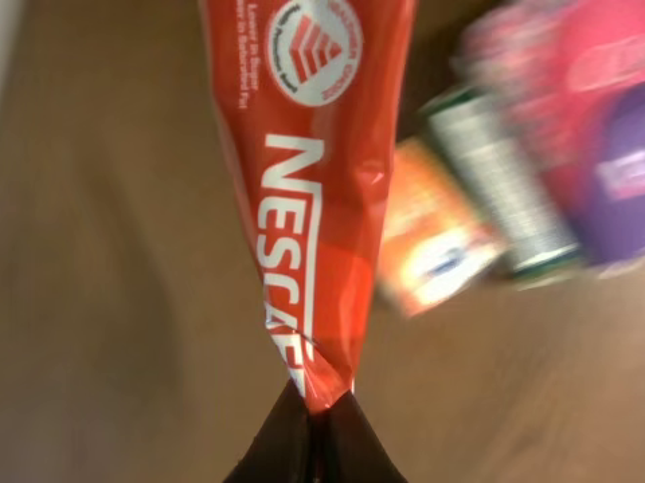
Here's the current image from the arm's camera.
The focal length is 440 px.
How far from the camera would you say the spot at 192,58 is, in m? about 0.282m
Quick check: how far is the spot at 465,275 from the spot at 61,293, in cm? about 27.2cm
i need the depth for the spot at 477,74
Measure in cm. about 19.8cm
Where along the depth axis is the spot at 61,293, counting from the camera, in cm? about 30.6cm
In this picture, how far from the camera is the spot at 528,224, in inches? about 7.9in
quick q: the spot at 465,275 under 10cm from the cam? no
